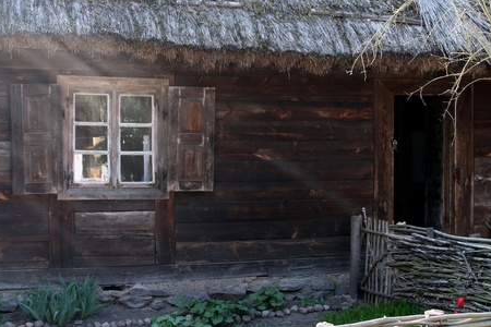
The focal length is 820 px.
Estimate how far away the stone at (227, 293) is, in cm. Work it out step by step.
Opposite edges: (208, 296), (246, 289)
True size ≈ 32.5 cm
Size in pixels = √((246 − 208)² + (296 − 289)²) = 39 px
Depth = focal length × true size ÷ size in pixels = 820 × 32.5 ÷ 39 = 683.3 cm
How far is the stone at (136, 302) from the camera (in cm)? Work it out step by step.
Opposite edges: (118, 302), (151, 302)
True size ≈ 26.6 cm
Size in pixels = 151 − 118 = 33 px
Depth = focal length × true size ÷ size in pixels = 820 × 26.6 ÷ 33 = 661.0 cm
